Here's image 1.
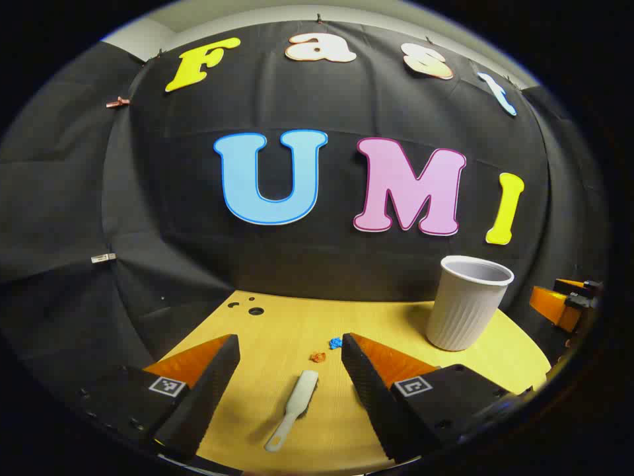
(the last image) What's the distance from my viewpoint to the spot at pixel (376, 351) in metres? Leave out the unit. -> 0.118
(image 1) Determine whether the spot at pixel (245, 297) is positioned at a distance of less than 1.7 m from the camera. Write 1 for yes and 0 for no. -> 1
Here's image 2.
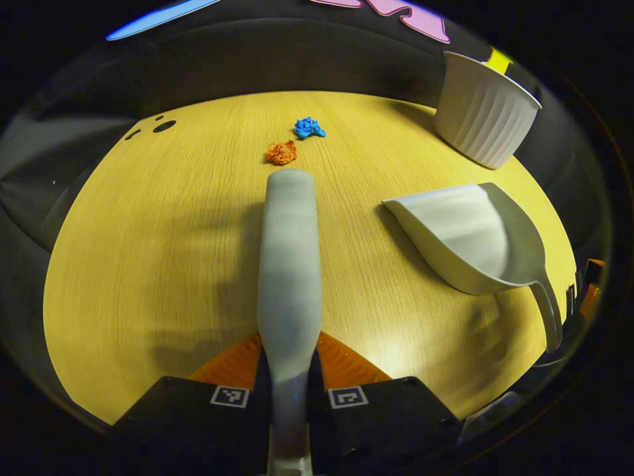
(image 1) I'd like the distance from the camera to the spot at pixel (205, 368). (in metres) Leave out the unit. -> 0.084
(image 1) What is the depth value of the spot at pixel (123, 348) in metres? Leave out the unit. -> 0.436
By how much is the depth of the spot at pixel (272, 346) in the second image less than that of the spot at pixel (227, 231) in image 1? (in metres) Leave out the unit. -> 0.562
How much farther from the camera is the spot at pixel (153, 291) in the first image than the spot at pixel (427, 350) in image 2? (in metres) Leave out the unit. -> 0.492
